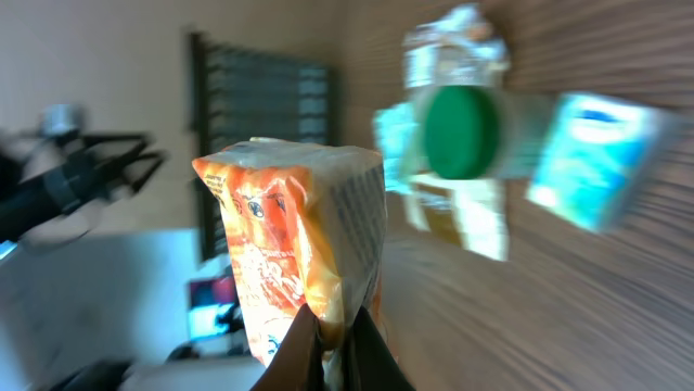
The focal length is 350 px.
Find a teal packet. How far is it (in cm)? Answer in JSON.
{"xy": [608, 131], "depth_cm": 19.5}
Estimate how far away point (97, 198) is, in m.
0.454
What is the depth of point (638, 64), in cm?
20.5
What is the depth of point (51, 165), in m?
0.427
